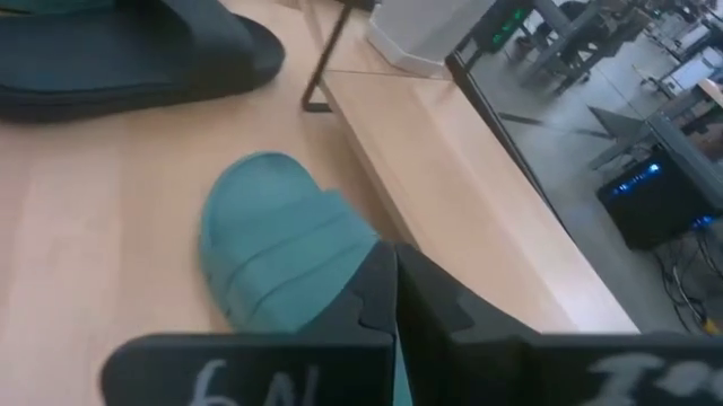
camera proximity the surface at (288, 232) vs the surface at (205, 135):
surface at (288, 232)
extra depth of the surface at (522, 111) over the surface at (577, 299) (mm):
2463
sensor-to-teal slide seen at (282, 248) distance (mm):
214
